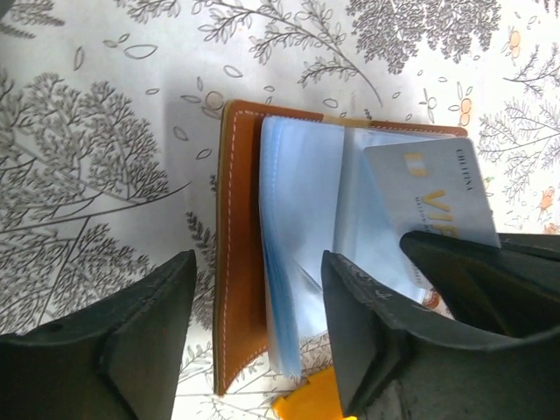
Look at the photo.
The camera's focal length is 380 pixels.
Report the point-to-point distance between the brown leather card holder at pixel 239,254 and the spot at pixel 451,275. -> approx. 9.6cm
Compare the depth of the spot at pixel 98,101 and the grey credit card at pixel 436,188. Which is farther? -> the grey credit card at pixel 436,188
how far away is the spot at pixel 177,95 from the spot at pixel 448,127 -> approx. 16.3cm
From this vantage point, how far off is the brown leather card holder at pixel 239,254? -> approx. 16.1cm
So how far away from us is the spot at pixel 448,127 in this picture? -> approx. 22.7cm
